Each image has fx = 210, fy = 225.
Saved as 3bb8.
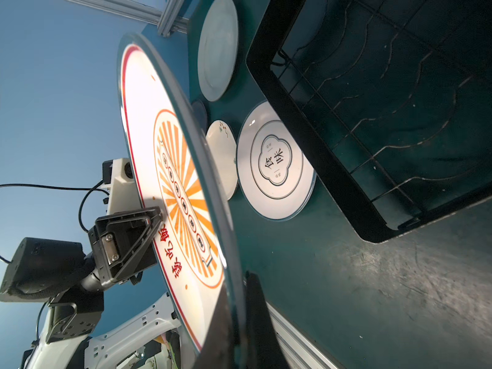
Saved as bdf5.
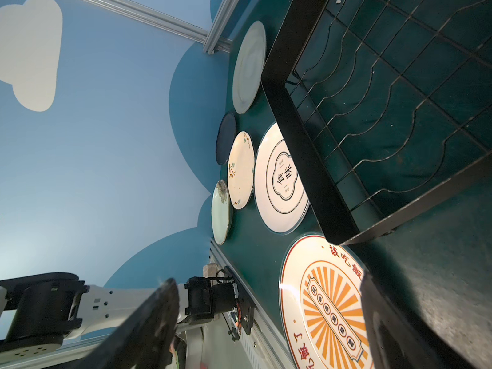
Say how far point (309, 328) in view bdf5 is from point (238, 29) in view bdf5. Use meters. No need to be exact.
around 0.81 meters
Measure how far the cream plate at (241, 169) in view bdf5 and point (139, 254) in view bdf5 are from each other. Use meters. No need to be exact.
around 0.49 meters
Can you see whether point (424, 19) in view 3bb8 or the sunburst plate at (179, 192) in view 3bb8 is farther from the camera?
point (424, 19) in view 3bb8
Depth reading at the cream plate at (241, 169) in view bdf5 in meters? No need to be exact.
around 0.59 meters
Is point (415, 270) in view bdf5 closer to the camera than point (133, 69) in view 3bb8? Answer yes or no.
no
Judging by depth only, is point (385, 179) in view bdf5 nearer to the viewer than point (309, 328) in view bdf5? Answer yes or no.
yes
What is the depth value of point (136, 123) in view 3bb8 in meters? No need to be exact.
around 0.17 meters
